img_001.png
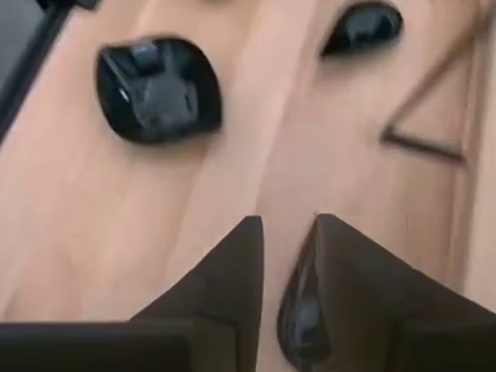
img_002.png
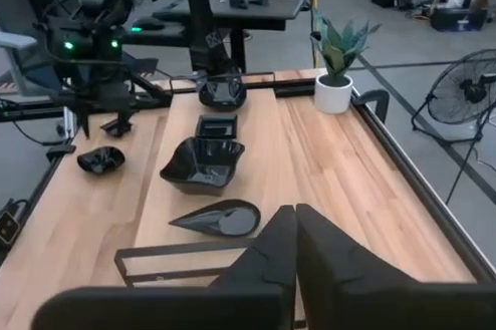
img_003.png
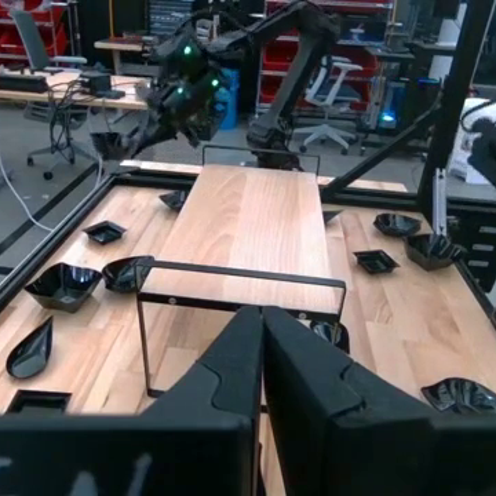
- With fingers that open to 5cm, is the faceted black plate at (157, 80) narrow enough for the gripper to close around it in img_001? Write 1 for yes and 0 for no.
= 0
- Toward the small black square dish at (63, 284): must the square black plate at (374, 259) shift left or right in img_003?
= left
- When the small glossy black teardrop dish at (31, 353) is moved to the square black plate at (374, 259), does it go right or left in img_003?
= right
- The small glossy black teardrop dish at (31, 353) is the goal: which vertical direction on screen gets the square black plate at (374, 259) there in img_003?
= down
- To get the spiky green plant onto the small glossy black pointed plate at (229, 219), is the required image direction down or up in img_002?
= down
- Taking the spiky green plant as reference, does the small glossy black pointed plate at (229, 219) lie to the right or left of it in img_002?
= left
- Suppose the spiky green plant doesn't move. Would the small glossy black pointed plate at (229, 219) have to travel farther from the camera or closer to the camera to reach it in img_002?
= farther
